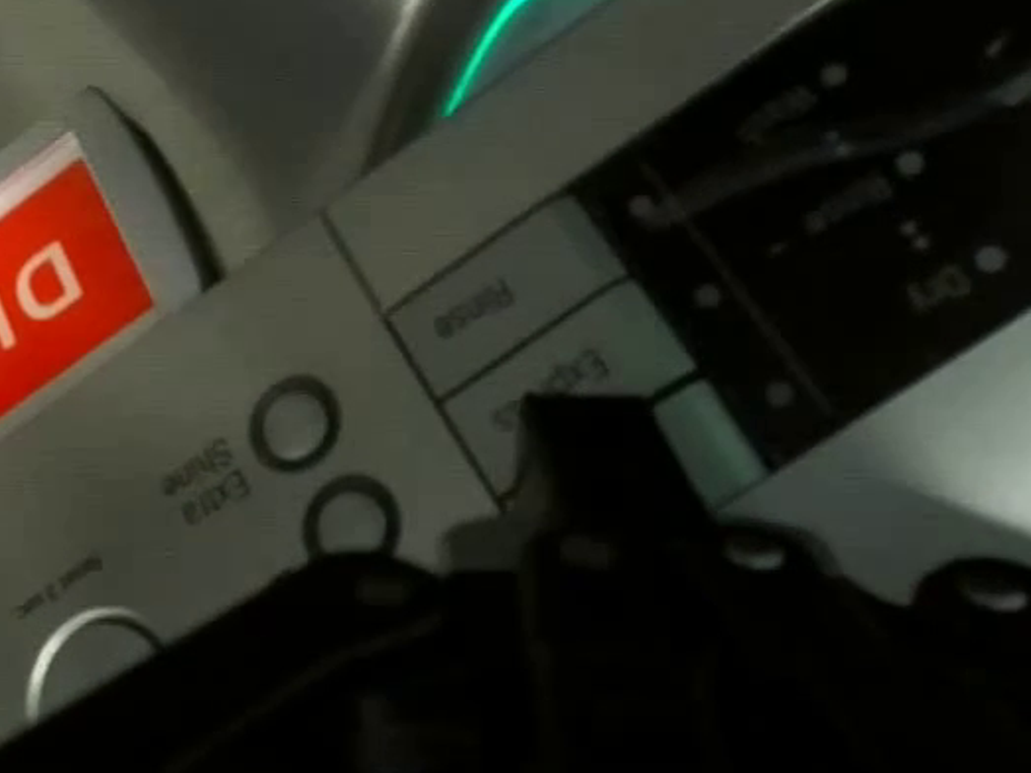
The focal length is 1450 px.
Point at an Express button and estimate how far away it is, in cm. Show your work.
Location: (562, 365)
Endpoints: (465, 446), (665, 321)
Span in pixels = √((665 - 465)² + (446 - 321)²) = 236 px
True span ≈ 2.9 cm
Depth = focal length · true span / span in pixels = 1450 · 2.9 / 236 = 17.8 cm
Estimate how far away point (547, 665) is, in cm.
10.3
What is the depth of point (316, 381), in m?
0.20
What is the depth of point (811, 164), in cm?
17.8
